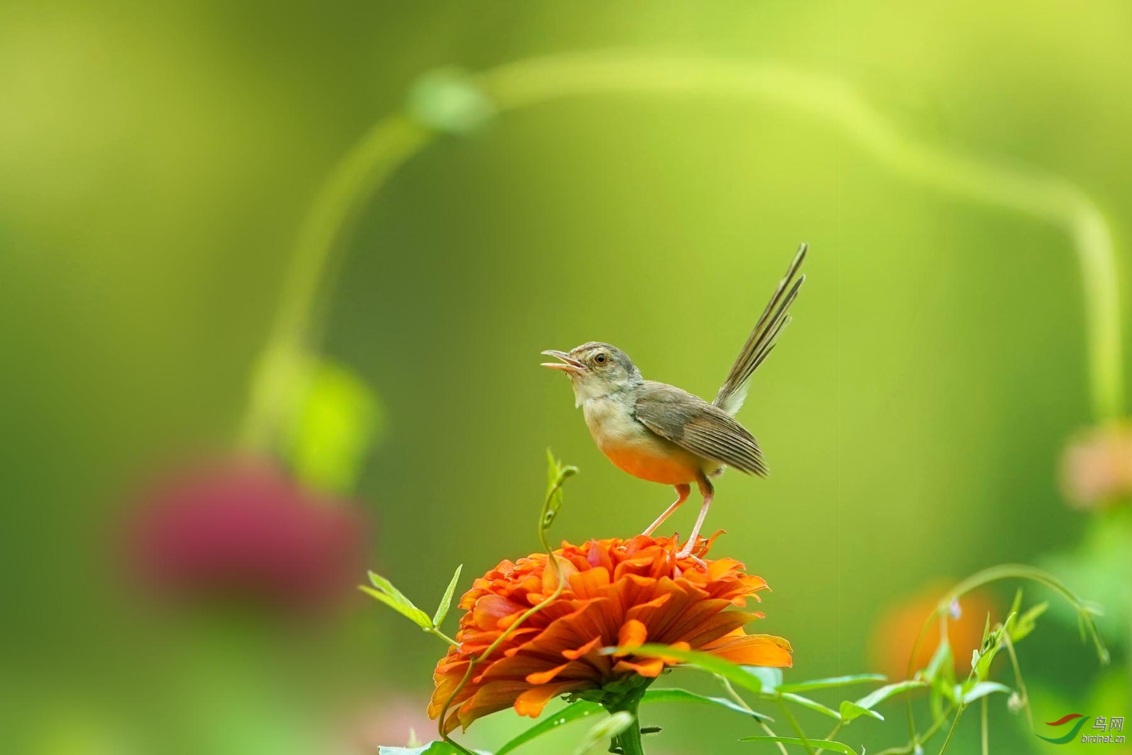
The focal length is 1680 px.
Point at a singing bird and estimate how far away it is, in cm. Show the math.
Position in the image: (676, 413)
Edges: (601, 452), (805, 277)
Apparent size = sqrt((805 - 601)^2 + (452 - 277)^2) = 269 px
Physical size ≈ 7.1 cm
Depth = focal length * physical size / apparent size = 1680 * 7.1 / 269 = 44.3 cm
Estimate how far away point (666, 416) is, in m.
0.44
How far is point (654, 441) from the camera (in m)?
0.44
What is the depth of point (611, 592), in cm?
35.0
